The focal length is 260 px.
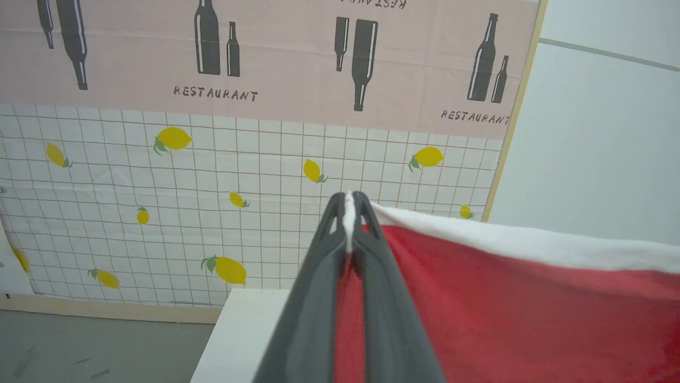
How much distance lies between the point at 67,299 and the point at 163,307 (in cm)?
27.7

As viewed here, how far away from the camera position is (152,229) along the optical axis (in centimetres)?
64.9

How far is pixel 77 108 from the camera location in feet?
1.77

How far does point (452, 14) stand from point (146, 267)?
961 millimetres

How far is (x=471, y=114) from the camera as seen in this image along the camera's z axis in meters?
0.61

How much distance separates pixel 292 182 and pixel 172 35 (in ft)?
1.26

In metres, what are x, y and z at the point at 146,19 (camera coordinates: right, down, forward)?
(-0.370, -0.316, 0.494)

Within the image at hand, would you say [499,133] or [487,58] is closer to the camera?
[487,58]

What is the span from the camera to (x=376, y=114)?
0.59 m

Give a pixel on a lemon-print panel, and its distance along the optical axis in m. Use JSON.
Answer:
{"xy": [159, 186], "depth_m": 0.613}

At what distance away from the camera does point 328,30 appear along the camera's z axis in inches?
20.88

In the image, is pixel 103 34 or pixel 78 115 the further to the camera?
pixel 78 115

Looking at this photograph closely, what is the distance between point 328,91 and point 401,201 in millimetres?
324

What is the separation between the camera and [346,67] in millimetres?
556

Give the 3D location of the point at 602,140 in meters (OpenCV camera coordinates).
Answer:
(0.890, -0.137, 0.829)

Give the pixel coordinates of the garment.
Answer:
[504, 298]

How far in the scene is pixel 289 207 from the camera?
0.65 m

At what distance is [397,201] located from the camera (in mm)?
666
